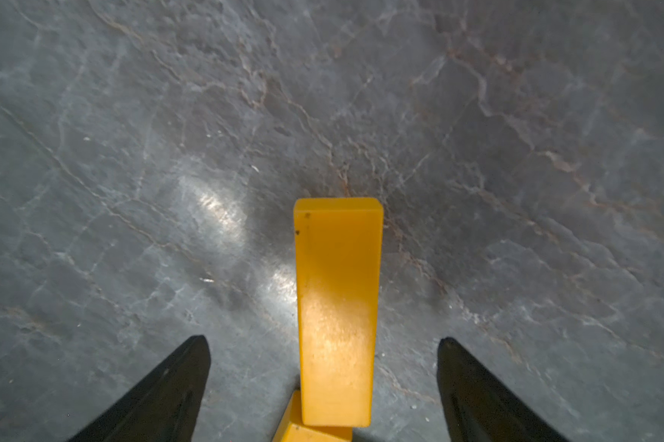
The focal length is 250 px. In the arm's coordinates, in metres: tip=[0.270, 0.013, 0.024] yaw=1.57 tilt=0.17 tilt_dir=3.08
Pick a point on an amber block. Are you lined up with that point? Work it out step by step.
Amber block: at (336, 303)
Where the gripper would land: (319, 350)
Offset right in the image ≈ 0.006 m
Offset up in the image ≈ 0.020 m
Image right, in the arm's axes = (cos(yaw), sin(yaw)) = (cos(1.57), sin(1.57)) = (0.001, 1.000)
Image up, in the arm's axes = (-sin(yaw), cos(yaw)) = (-1.000, 0.001)
Move = offset right × image right + offset up × image up = 0.006 × (0.001, 1.000) + 0.020 × (-1.000, 0.001) = (-0.020, 0.006) m
Target = tip + move = (0.270, 0.013) + (-0.020, 0.006) = (0.250, 0.019) m
Length of the move = √((-0.020)² + 0.006²) = 0.021 m
Lined up (within 0.02 m)? 0.021 ≥ 0.02, so no
